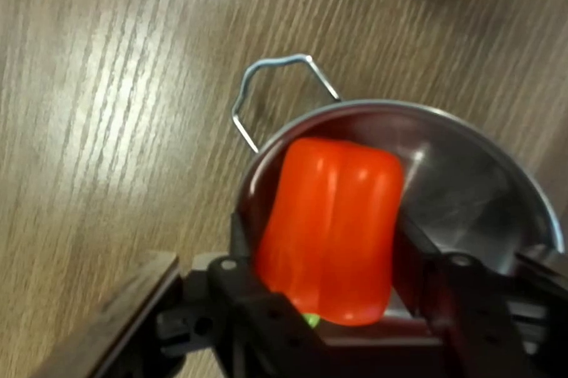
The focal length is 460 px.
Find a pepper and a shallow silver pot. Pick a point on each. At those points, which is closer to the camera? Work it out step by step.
Pepper: pixel (331, 228), depth ≈ 14.3 cm
Shallow silver pot: pixel (465, 184), depth ≈ 16.8 cm
Compare the depths: 14.3 < 16.8
Closer: pepper
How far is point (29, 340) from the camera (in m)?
0.221
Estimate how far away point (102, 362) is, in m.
0.088
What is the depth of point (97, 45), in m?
0.181
